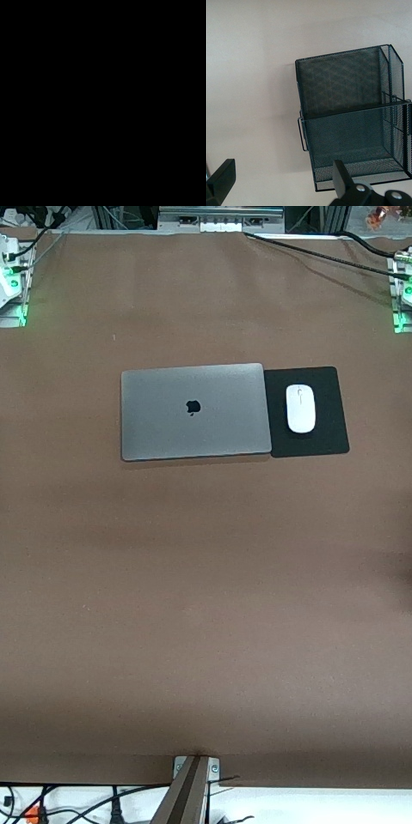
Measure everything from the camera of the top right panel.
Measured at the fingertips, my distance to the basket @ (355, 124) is 421 mm.
